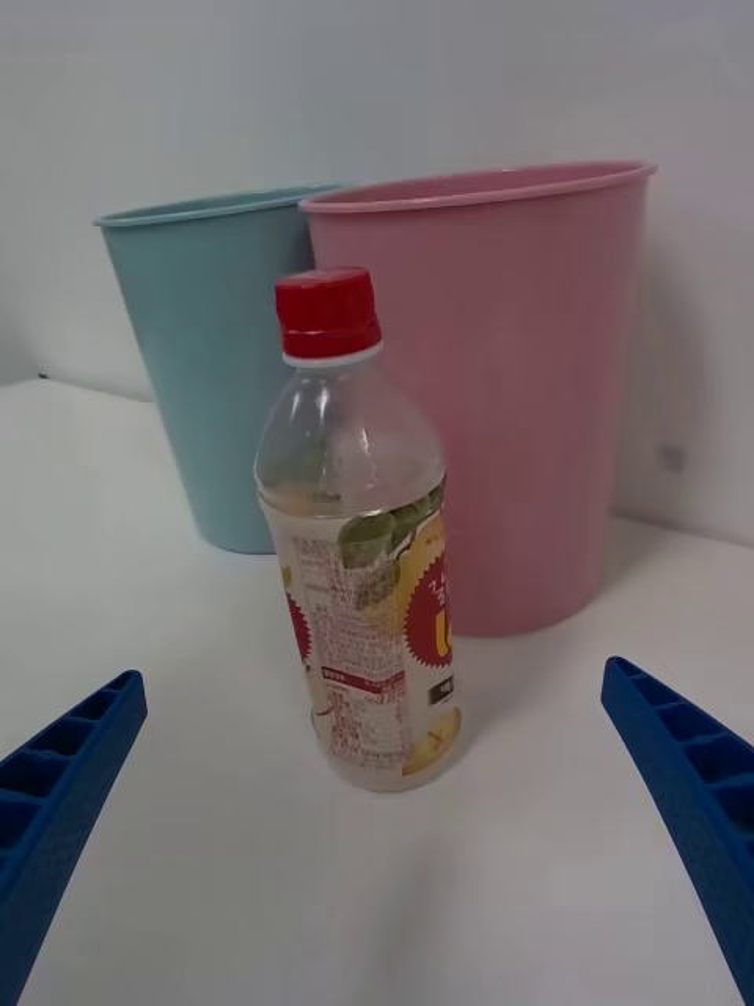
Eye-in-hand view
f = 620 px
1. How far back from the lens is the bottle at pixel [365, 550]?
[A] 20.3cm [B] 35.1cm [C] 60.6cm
A
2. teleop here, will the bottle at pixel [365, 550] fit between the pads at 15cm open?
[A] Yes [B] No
A
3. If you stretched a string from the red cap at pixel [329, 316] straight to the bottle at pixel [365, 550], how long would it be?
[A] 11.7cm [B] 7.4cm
B
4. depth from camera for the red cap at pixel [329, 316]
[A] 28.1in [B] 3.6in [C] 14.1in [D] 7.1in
D
